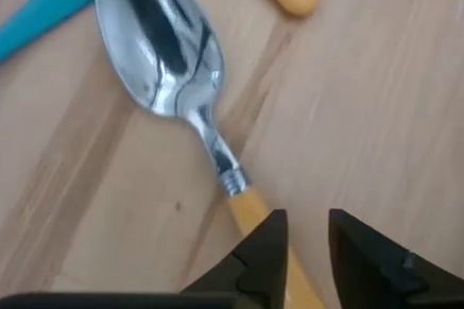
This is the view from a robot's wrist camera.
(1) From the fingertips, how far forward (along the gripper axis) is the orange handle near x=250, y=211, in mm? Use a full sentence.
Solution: To be level with the orange handle near x=250, y=211, the gripper must still advance 28 mm.
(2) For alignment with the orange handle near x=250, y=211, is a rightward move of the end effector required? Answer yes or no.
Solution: no
